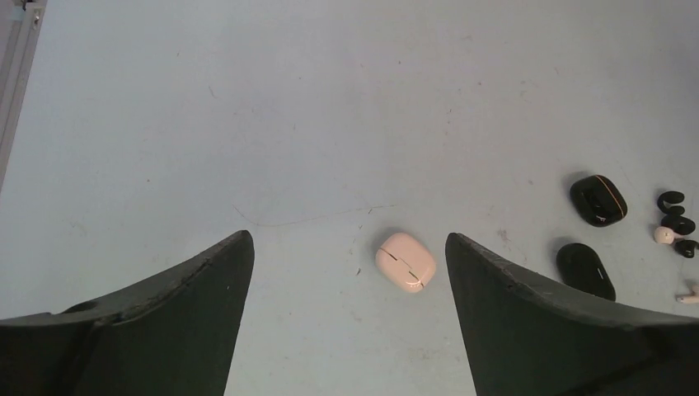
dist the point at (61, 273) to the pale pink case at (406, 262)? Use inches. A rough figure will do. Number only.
13
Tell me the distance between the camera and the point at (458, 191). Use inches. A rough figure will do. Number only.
15
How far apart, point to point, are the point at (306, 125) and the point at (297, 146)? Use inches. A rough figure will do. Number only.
1
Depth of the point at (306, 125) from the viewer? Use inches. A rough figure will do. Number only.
16
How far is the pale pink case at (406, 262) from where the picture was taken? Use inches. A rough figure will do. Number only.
13
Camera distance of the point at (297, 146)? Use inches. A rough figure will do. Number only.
15
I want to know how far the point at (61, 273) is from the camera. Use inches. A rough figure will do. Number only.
13
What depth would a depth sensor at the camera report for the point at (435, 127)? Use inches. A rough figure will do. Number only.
16
